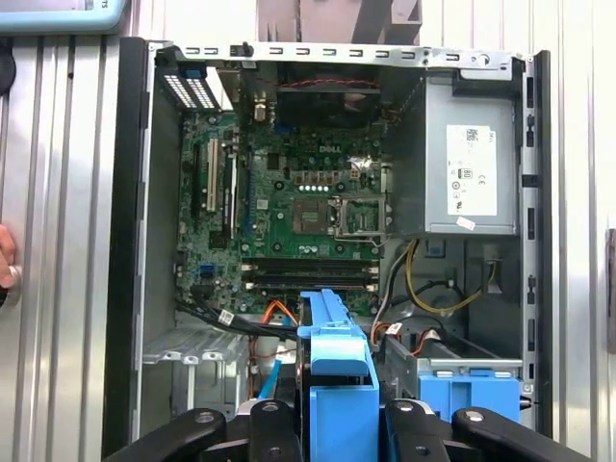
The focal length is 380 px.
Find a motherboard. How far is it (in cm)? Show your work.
Position in the image: (283, 204)
Opposite edges: (180, 210), (387, 220)
Span in the image = sqrt((387 - 180)^2 + (220 - 210)^2) = 207 px
True span ≈ 24.6 cm
Distance from the camera = focal length * true span / span in the image = 380 * 24.6 / 207 = 45.2 cm
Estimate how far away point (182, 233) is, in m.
0.45
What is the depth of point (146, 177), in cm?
31.1
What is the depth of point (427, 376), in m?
0.31
